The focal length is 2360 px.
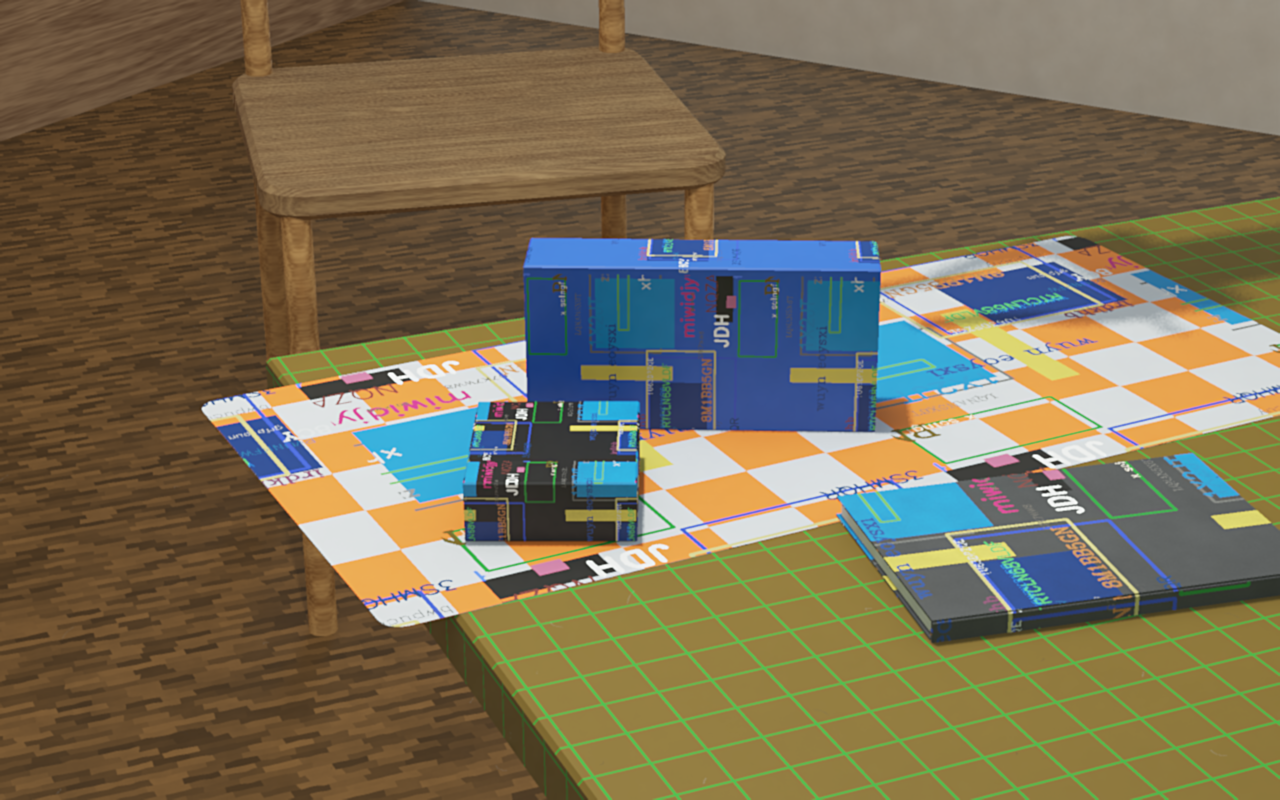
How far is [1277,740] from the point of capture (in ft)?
2.916

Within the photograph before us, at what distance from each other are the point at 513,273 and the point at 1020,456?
2.151 m

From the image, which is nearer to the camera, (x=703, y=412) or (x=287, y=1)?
(x=703, y=412)

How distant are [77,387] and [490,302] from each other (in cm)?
56.2

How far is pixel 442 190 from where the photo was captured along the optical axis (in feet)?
7.061

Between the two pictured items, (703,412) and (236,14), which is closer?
(703,412)

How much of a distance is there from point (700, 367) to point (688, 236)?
111.3cm

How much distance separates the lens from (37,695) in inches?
87.01

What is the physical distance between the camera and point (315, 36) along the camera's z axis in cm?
438.4

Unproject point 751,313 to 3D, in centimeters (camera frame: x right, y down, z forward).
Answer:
(5.3, -4.1, 112.3)

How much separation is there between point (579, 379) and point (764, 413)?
91 mm

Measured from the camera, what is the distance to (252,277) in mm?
3223

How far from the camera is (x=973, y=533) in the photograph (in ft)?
3.362

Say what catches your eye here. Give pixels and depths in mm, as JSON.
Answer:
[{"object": "book", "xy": [1065, 546], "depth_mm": 1013}]

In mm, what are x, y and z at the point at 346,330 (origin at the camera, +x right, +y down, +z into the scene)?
(-379, -90, 3044)

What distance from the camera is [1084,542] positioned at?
101.6 centimetres

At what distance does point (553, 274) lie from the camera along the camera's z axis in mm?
1120

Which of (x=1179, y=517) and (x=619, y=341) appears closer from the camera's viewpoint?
(x=1179, y=517)
